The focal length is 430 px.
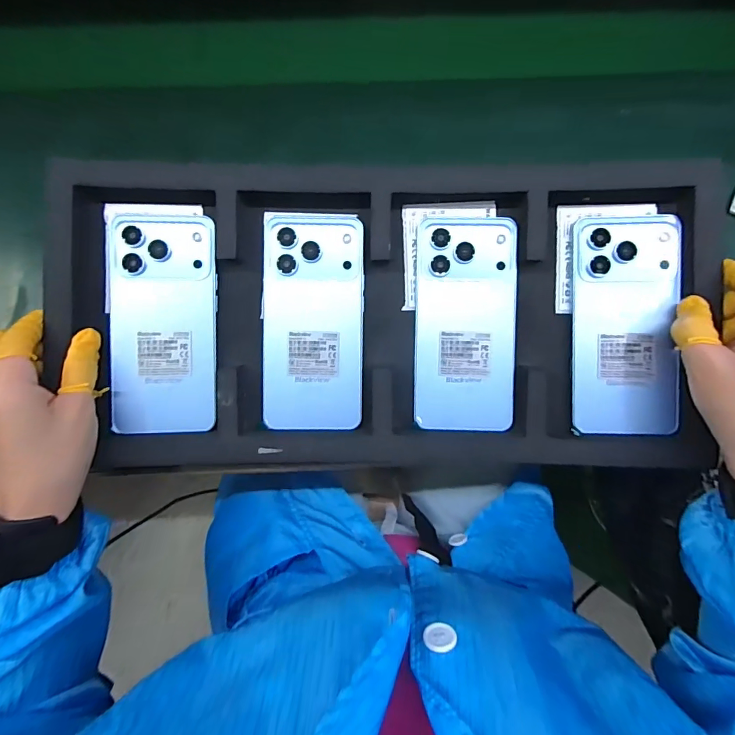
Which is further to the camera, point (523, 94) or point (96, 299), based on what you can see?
point (523, 94)

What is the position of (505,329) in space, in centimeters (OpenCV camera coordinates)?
(10.6, -3.2, 32.6)

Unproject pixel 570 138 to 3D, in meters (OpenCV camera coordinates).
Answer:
(0.206, -0.235, 0.408)

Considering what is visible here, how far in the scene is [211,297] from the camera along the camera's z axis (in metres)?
0.323

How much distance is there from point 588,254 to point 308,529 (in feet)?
1.190

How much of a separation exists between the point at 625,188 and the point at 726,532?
24.2 cm

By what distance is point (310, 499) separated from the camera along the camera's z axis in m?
0.494

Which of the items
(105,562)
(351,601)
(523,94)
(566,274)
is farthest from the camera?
(105,562)

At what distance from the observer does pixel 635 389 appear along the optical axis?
0.324 metres

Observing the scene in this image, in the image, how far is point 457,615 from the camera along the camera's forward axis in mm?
302

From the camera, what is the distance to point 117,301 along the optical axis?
31.6 cm

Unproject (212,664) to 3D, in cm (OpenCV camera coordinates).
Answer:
(-9.2, 17.2, 27.8)

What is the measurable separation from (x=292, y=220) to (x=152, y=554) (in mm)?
898

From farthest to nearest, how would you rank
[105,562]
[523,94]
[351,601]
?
[105,562] > [523,94] > [351,601]

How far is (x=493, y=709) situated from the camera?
23.7 centimetres

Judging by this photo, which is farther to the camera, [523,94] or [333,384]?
[523,94]

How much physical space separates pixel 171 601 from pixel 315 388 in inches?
33.79

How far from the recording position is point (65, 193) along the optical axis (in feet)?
0.949

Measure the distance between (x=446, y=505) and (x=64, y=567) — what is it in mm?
399

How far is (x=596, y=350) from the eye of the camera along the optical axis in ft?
1.068

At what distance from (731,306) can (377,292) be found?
25.1 cm

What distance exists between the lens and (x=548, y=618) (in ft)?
1.161

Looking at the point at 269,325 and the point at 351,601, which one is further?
the point at 269,325
